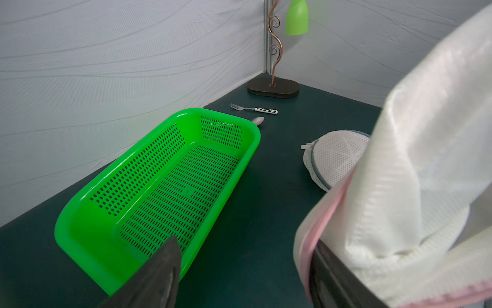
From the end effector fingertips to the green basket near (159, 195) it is 37.5 cm.
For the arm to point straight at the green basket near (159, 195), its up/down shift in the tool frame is 18.9 cm down.
